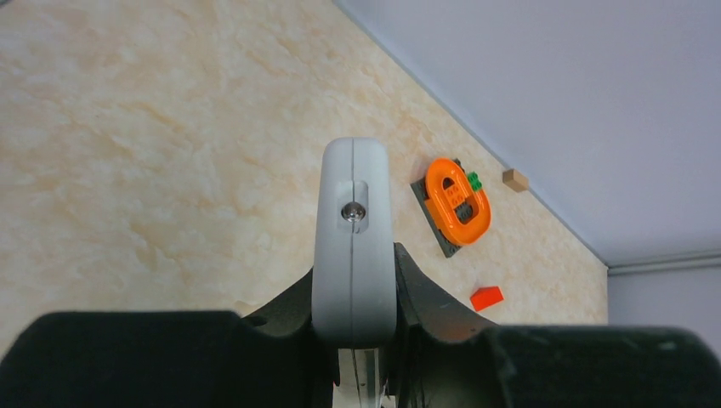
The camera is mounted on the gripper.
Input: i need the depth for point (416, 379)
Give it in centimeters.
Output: 8.0
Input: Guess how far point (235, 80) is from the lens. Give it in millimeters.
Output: 432
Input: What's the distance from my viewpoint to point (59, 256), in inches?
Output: 11.7
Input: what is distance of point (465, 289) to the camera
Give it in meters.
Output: 0.578
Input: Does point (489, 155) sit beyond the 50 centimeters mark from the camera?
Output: yes
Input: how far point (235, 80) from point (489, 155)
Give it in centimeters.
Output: 49.2
